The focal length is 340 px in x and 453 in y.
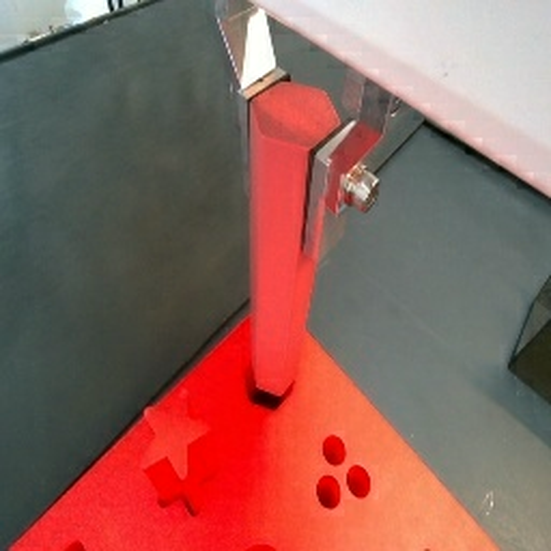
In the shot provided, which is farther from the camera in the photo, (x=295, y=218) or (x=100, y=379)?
(x=100, y=379)

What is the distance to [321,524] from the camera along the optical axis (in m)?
0.200

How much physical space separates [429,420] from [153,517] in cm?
22.3

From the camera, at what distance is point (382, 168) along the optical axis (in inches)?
17.60

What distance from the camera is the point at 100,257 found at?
0.823 feet

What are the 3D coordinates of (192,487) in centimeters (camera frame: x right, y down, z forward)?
(-4.2, 8.7, 18.4)

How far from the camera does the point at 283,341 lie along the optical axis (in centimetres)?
18.0

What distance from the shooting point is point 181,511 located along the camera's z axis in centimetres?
20.0

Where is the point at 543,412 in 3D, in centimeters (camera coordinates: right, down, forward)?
(24.1, 8.8, 29.3)

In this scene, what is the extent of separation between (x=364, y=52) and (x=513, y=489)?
0.298 metres

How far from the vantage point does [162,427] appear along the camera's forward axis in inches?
6.75

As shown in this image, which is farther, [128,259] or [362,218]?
[362,218]

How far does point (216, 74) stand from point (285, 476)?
0.843 ft

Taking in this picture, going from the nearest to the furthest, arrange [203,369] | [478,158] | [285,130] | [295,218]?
1. [285,130]
2. [295,218]
3. [203,369]
4. [478,158]

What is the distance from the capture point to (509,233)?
400mm

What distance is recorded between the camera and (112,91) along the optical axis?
0.256 metres

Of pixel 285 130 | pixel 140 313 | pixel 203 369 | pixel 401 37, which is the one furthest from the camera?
pixel 140 313

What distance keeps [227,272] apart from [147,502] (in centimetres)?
15.7

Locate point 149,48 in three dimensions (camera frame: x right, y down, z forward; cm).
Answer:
(-9.7, -14.0, 27.2)

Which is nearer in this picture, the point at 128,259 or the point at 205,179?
the point at 128,259

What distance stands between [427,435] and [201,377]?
7.48 inches

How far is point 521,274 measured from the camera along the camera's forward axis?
369 mm

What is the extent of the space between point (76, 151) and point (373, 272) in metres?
0.285
